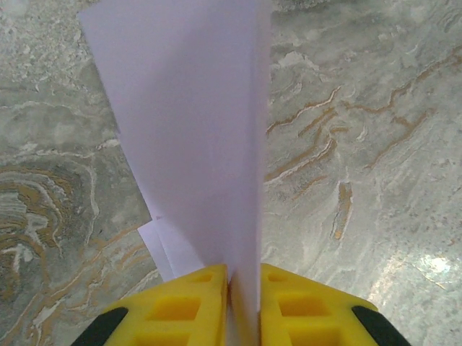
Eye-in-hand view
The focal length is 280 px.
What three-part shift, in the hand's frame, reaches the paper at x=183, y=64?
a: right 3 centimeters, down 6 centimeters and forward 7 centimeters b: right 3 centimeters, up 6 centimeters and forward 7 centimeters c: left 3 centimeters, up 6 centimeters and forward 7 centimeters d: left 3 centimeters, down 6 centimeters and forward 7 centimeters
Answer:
c
